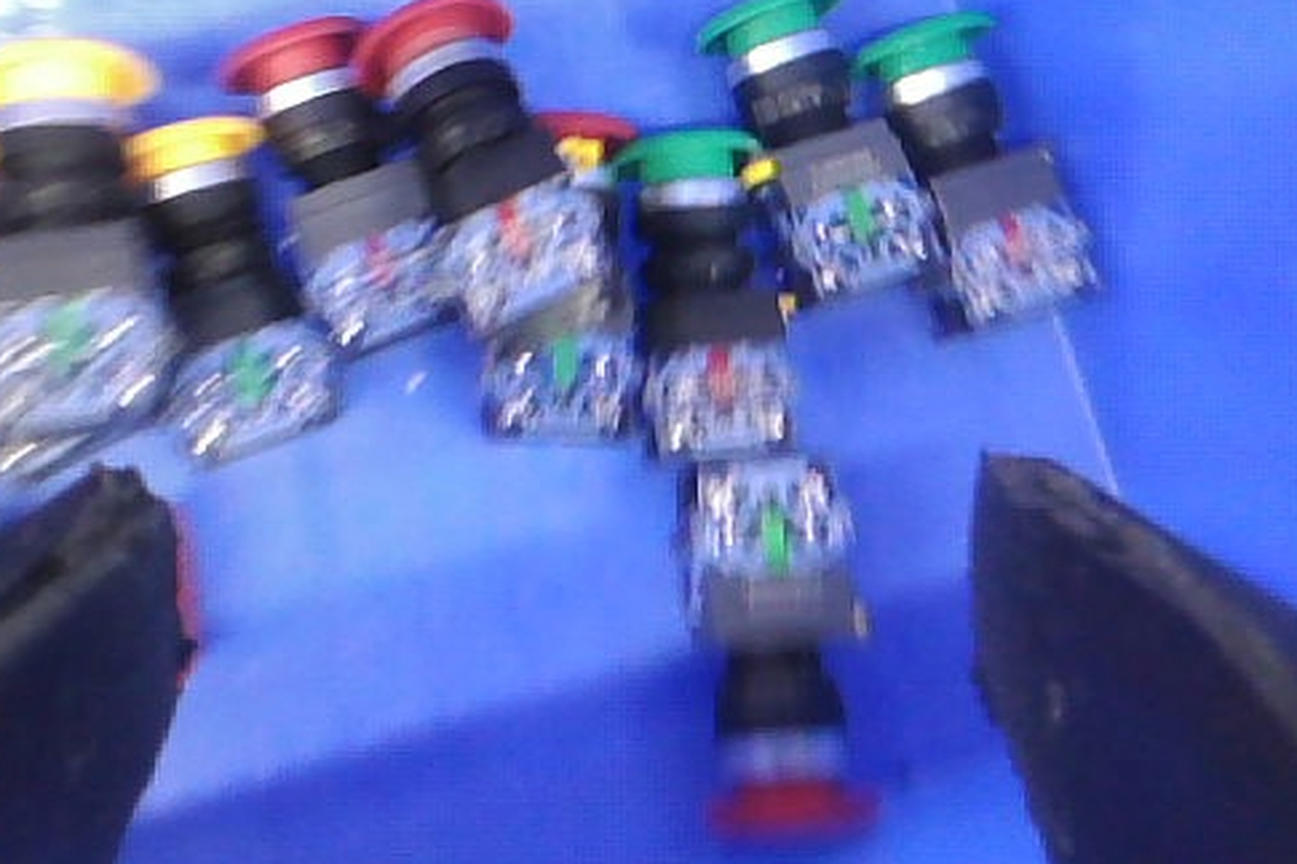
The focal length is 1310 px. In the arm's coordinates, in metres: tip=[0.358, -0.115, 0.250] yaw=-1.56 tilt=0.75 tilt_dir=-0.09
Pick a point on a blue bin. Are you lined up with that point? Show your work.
Blue bin: pixel (439, 744)
Where the gripper would land if it went straight down: (443, 735)
Offset right in the picture ≈ 0.000 m
Offset up in the picture ≈ -0.002 m
Picture right, in the arm's axes = (cos(yaw), sin(yaw)) = (cos(-1.56), sin(-1.56)) = (0.011, -1.000)
Picture up, in the arm's axes = (-sin(yaw), cos(yaw)) = (1.000, 0.011)
Move = offset right × picture right + offset up × picture up = 0.000 × (0.011, -1.000) + (-0.002) × (1.000, 0.011) = (-0.002, 0.000) m
Target = tip + move = (0.358, -0.115) + (-0.002, 0.000) = (0.356, -0.115) m
Distance to move = √((-0.002)² + 0.000²) = 0.002 m
Lined up (within 0.02 m)? 0.002 < 0.02, so yes
